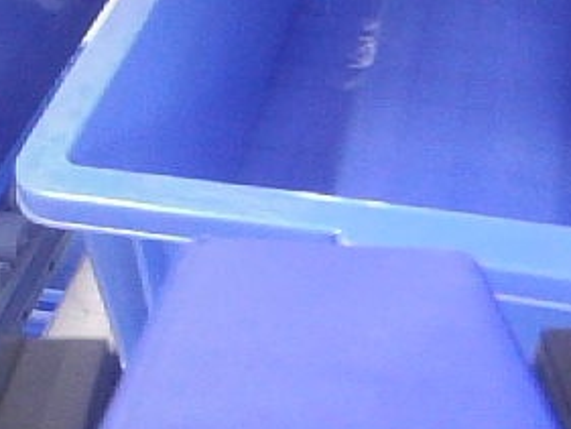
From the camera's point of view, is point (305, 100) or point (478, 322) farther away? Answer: point (305, 100)
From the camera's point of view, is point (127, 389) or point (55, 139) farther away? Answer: point (55, 139)
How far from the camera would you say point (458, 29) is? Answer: 678 mm
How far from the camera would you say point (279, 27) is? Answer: 646 mm
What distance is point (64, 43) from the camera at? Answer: 660 mm
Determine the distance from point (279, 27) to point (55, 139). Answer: 311 mm
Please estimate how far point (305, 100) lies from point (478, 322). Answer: 533 mm
